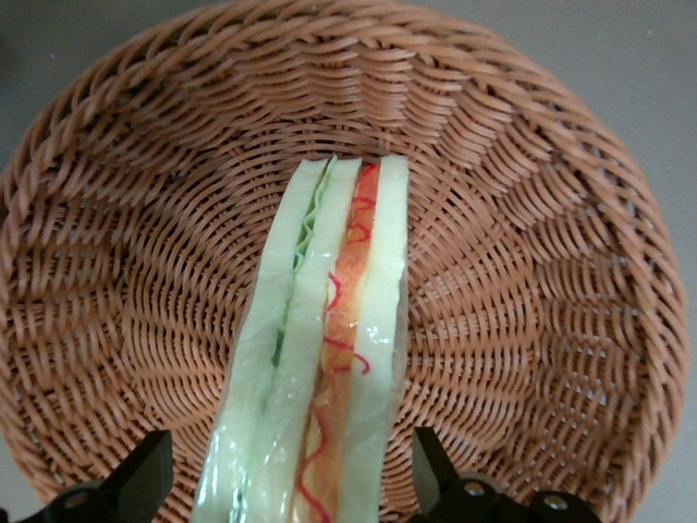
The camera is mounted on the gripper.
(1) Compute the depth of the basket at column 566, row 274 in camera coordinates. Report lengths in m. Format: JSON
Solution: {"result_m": 0.192}
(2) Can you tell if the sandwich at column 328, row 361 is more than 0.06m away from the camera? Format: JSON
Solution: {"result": true}
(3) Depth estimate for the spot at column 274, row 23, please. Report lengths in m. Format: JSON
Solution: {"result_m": 0.152}
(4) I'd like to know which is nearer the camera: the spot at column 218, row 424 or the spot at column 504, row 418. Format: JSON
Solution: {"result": "spot at column 218, row 424"}
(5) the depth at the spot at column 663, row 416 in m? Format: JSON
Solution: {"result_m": 0.174}
